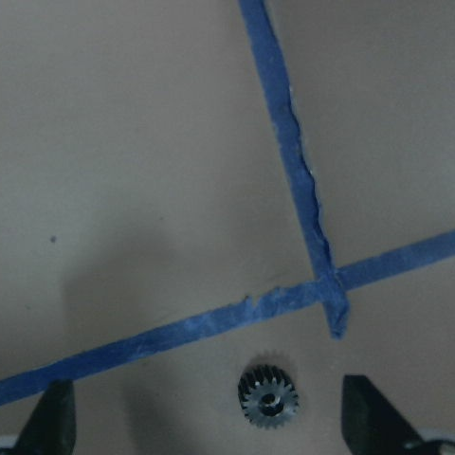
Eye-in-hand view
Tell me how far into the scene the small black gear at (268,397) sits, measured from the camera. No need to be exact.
roughly 17 centimeters
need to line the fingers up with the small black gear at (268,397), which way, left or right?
right
